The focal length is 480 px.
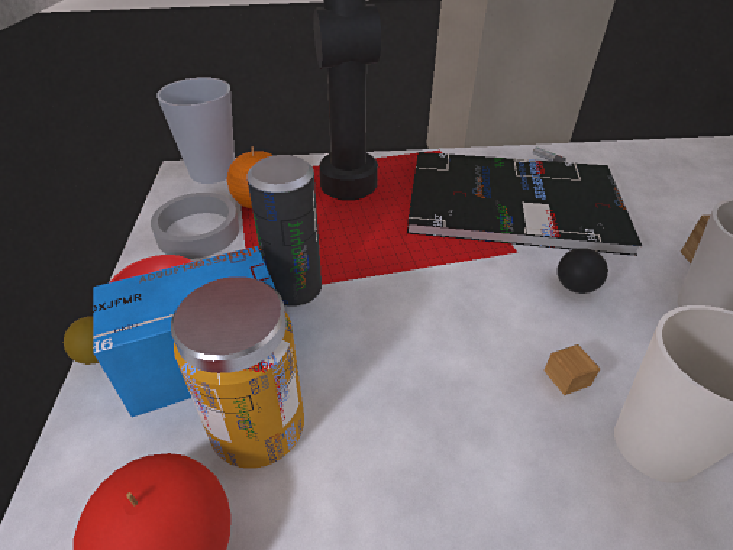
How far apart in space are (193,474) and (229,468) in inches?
2.89

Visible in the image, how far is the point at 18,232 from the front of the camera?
1.82m

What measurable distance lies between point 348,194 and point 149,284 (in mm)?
277

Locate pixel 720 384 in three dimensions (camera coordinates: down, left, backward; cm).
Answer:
(7.2, -23.2, -32.9)

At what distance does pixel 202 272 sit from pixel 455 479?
23.7 cm

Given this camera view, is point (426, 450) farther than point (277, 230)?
No

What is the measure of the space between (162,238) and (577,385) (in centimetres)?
40.6

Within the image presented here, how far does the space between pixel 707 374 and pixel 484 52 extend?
1.43 meters

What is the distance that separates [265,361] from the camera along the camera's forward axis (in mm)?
269

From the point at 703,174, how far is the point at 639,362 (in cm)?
35.9

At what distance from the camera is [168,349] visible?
33.1 cm

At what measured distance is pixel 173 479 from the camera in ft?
0.84

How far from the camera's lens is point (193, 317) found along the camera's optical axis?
0.27m

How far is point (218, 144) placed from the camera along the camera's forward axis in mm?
570

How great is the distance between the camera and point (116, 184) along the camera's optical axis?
208.2cm

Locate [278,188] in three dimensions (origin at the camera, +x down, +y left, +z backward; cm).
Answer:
(-6.5, 6.7, -35.8)

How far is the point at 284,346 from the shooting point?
27.9cm

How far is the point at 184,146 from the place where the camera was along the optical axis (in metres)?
0.57

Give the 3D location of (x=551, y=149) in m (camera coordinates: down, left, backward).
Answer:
(-0.174, -0.254, -0.675)
